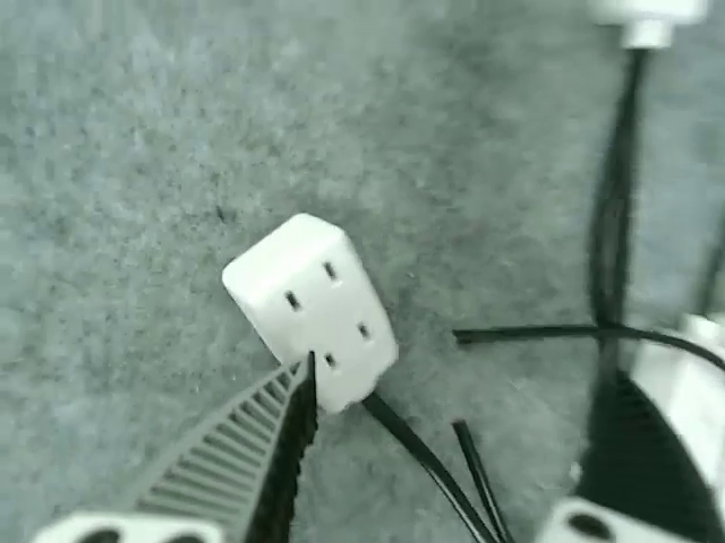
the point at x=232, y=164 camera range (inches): 5.6
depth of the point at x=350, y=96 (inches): 5.9
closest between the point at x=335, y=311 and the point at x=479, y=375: point at x=335, y=311
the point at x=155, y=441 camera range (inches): 5.9
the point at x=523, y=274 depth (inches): 6.9
